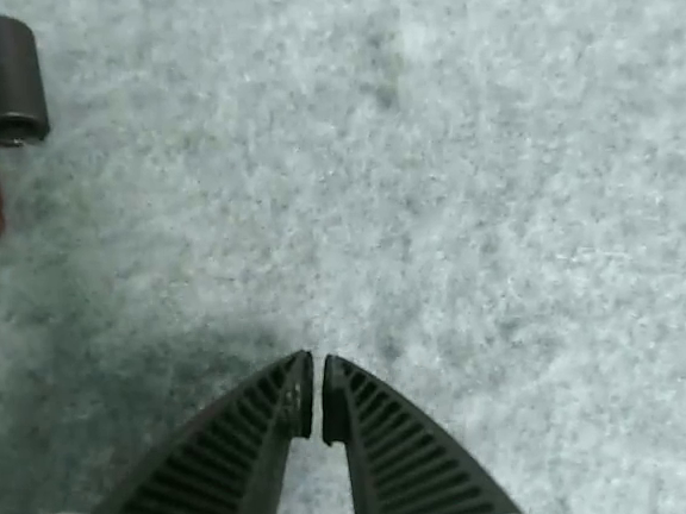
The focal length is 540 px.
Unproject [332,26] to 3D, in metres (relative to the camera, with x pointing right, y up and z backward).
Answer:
(-0.003, 0.074, -0.174)

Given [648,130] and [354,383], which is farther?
[648,130]

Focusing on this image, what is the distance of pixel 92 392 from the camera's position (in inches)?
5.65

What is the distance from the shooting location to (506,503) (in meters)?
0.081

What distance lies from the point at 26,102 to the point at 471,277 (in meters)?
0.135

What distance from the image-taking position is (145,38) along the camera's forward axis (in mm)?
172

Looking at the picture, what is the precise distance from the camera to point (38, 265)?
152 mm

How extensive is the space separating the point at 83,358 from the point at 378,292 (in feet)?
0.268

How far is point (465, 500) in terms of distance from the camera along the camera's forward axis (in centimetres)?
8.3

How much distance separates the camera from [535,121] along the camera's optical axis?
16.5cm

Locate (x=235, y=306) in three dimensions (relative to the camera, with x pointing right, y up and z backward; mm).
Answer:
(-30, -14, -150)

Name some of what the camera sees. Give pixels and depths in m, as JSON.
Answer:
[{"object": "sleeve", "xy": [8, 79], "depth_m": 0.154}]

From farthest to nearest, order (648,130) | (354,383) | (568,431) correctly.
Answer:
(648,130) → (568,431) → (354,383)

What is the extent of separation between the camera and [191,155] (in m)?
0.162

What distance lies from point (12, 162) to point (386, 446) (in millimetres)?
138

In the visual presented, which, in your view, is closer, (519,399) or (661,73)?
(519,399)

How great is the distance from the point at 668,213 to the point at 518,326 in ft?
0.188

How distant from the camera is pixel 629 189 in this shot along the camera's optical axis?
159 mm
